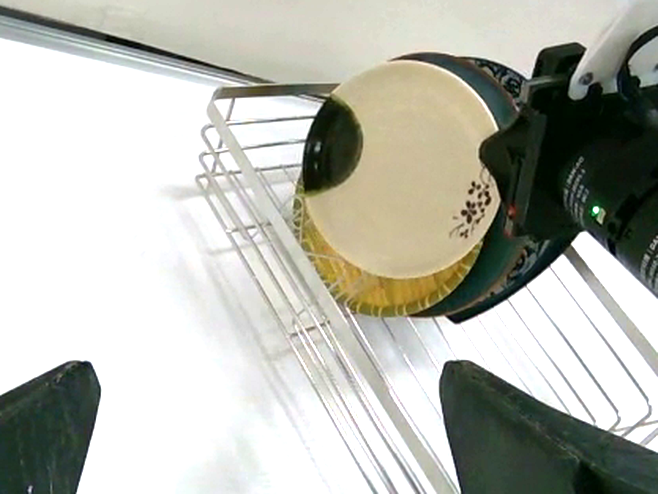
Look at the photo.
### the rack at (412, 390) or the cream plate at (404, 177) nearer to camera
The cream plate, it seems.

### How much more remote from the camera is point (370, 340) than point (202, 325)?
7.6 cm more distance.

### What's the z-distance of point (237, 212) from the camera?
Looks like 57.8 cm.

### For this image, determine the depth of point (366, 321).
Approximately 57.3 cm.

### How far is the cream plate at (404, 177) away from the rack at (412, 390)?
19.5 cm

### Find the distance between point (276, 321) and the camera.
About 52.3 cm from the camera.

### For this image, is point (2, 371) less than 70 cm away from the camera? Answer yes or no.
Yes

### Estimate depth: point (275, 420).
Approximately 46.4 cm.

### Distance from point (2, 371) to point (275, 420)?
Best guess: 19.8 cm.

